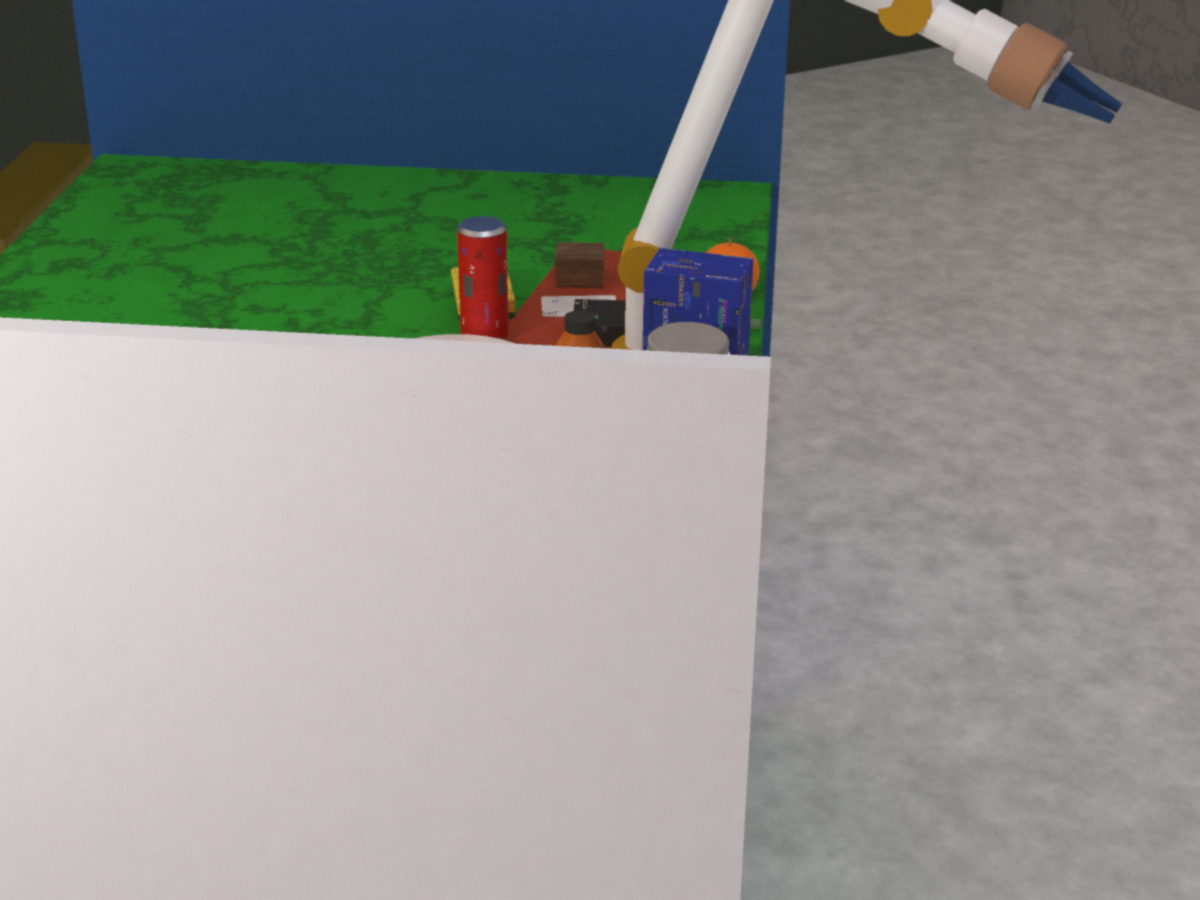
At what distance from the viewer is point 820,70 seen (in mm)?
5893

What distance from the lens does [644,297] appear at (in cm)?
182.8

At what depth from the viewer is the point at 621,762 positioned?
4.659 ft

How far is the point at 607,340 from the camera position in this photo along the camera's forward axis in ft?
6.679

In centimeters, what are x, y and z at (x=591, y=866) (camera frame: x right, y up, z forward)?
(-0.7, -33.0, 147.3)

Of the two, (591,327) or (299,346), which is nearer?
(299,346)

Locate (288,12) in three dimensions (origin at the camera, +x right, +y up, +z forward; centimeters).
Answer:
(-41.0, 57.5, 244.6)

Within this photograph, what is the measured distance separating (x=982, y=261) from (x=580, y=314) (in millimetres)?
2909

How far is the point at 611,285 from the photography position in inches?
86.04

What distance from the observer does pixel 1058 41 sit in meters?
1.781

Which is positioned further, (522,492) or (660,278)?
(660,278)

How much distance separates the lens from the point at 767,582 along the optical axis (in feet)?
10.759

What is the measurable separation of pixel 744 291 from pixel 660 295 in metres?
0.082

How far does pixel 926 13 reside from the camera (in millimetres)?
1802

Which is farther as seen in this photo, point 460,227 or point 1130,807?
point 1130,807

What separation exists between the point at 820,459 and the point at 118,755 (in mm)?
2359

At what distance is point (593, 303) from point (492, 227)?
16.0cm
